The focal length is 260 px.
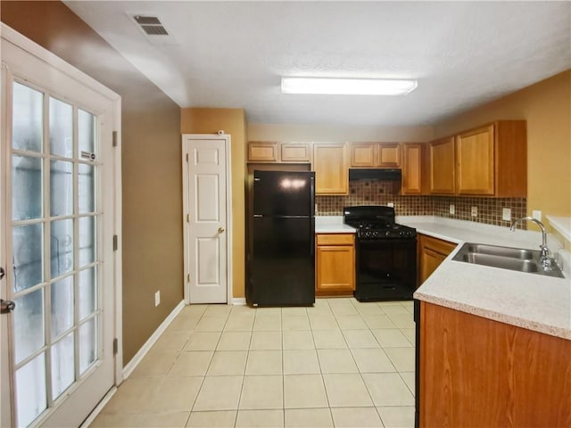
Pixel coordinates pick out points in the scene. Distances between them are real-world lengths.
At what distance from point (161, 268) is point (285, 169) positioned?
2.09 meters

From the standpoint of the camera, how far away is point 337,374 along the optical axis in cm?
194

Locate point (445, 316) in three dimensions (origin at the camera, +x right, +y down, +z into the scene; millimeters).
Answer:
(694, 443, 1125)

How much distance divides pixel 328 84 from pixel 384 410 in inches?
96.9

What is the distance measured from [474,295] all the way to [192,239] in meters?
2.78

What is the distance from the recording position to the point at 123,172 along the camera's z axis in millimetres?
1910

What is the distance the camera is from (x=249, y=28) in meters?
1.57

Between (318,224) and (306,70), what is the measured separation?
219 cm

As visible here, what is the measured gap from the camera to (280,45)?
1.75 metres

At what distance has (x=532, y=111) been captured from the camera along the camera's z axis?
244 centimetres

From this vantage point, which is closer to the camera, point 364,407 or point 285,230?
point 364,407

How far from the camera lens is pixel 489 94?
2635 mm

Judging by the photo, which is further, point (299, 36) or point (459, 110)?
point (459, 110)

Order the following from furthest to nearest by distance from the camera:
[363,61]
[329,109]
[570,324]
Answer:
[329,109], [363,61], [570,324]

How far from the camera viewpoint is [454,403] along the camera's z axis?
43.8 inches

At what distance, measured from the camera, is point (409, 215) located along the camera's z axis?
155 inches

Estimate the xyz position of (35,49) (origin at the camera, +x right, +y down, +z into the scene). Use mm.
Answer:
(-1151, -757, 1194)

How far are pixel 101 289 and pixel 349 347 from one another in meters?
1.99

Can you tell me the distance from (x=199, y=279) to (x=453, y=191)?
3.26 m

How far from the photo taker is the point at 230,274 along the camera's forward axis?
315 centimetres

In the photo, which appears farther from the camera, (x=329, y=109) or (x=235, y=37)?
(x=329, y=109)

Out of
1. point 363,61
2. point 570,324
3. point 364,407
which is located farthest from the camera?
point 363,61

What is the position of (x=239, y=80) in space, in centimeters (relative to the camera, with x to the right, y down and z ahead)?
(-41, -118, 229)
